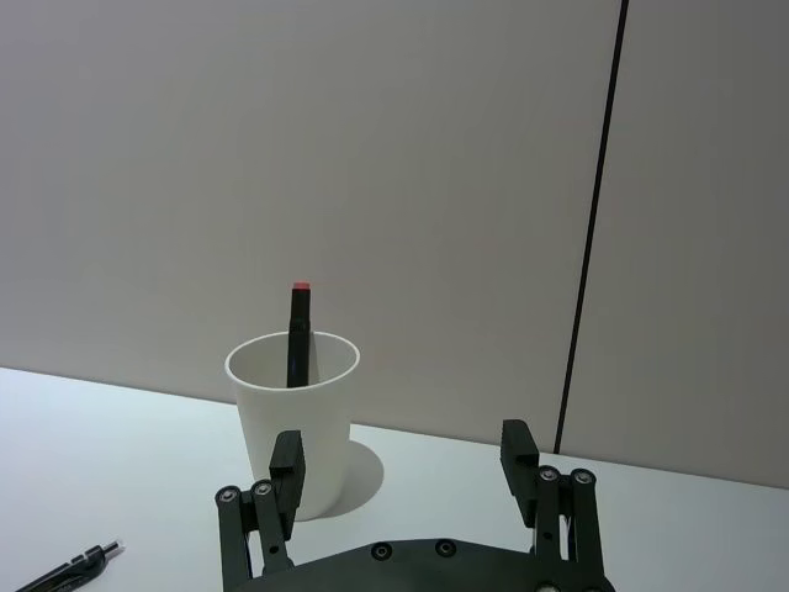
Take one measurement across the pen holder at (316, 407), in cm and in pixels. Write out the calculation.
True size ≈ 7.0 cm
Edges: (240, 417), (348, 430)
Apparent size = √((348 - 240)² + (430 - 417)²) = 109 px
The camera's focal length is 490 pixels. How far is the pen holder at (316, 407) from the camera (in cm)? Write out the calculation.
Depth = focal length × true size / apparent size = 490 × 7.0 / 109 = 31.5 cm
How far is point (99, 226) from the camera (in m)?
0.44
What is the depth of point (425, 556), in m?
0.10
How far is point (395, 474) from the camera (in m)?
0.38
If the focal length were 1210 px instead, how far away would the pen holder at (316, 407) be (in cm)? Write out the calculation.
Depth = focal length × true size / apparent size = 1210 × 7.0 / 109 = 77.7 cm
